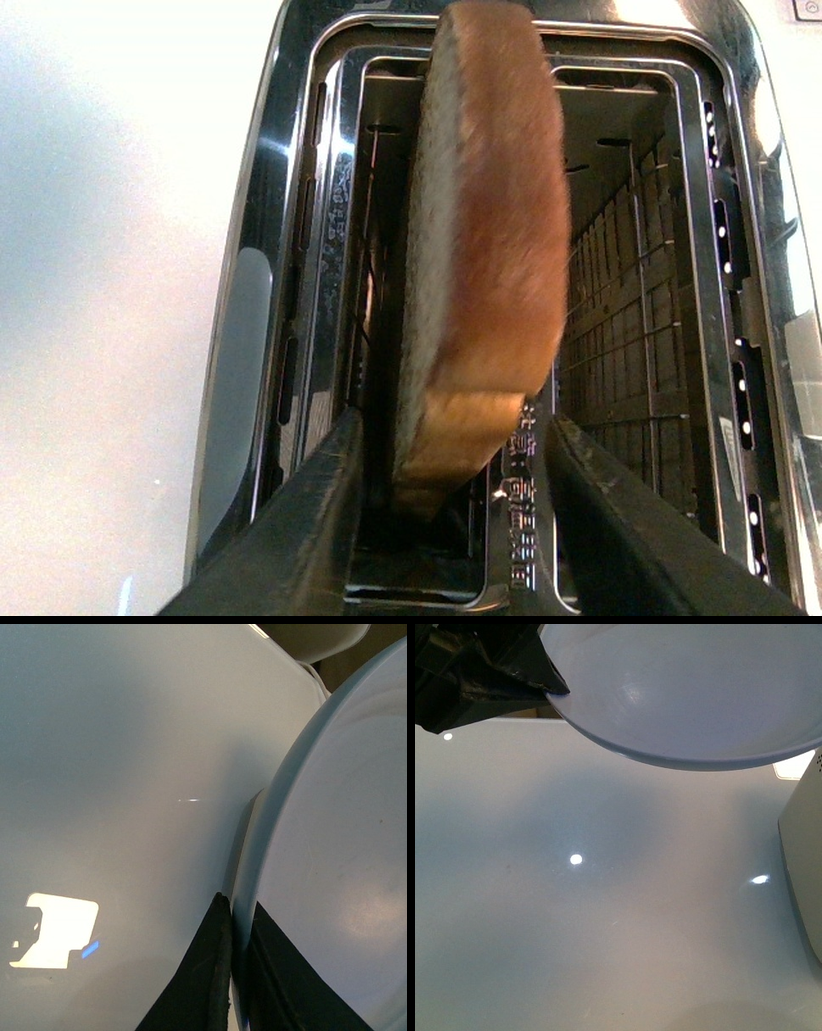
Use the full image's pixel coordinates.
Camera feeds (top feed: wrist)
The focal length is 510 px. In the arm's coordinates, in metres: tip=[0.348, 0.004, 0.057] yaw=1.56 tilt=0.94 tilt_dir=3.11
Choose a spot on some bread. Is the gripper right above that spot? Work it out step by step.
Bread: pixel (482, 245)
Spot straight below the gripper: (450, 427)
Offset right in the picture ≈ -0.001 m
Offset up in the picture ≈ 0.014 m
Picture right, in the arm's axes = (cos(yaw), sin(yaw)) = (cos(1.56), sin(1.56)) = (0.011, 1.000)
Picture up, in the arm's axes = (-sin(yaw), cos(yaw)) = (-1.000, 0.011)
Move = offset right × picture right + offset up × picture up = -0.001 × (0.011, 1.000) + 0.014 × (-1.000, 0.011) = (-0.014, -0.001) m
New position = tip + move = (0.348, 0.004) + (-0.014, -0.001) = (0.334, 0.003) m
Length of the move = √((-0.014)² + (-0.001)²) = 0.014 m
Lined up (within 0.02 m)? 0.014 < 0.02, so yes
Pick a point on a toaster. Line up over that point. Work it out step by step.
Toaster: pixel (258, 334)
Spot straight below the gripper: (450, 427)
Offset right in the picture ≈ -0.044 m
Offset up in the picture ≈ 0.025 m
Picture right, in the arm's axes = (cos(yaw), sin(yaw)) = (cos(1.56), sin(1.56)) = (0.011, 1.000)
Picture up, in the arm's axes = (-sin(yaw), cos(yaw)) = (-1.000, 0.011)
Move = offset right × picture right + offset up × picture up = -0.044 × (0.011, 1.000) + 0.025 × (-1.000, 0.011) = (-0.025, -0.044) m
New position = tip + move = (0.348, 0.004) + (-0.025, -0.044) = (0.323, -0.040) m
Length of the move = √((-0.025)² + (-0.044)²) = 0.051 m
Lined up to begin with (within 0.02 m)? 0.051 ≥ 0.02, so no
